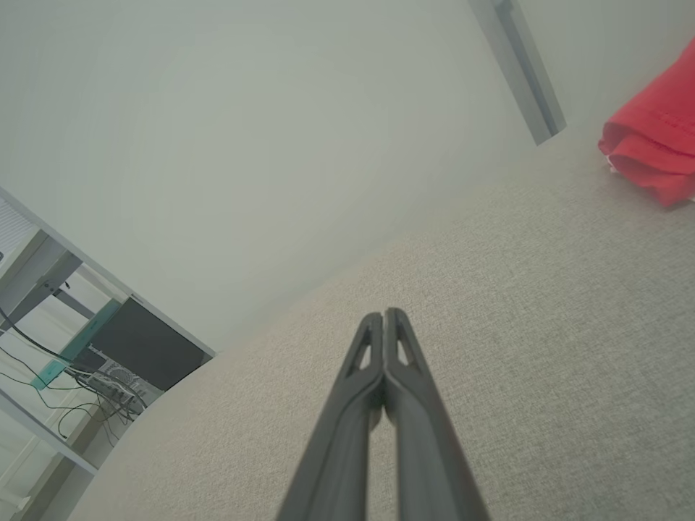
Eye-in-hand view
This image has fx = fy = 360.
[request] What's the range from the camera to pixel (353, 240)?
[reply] 811 mm.
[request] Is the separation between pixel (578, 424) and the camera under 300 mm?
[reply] Yes.
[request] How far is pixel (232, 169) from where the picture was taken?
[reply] 768 mm.
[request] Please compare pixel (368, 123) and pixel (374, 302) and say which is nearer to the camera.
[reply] Pixel (374, 302).
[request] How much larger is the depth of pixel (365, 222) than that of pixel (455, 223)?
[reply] 401 mm.
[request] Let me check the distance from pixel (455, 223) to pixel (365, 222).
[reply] 411 mm.
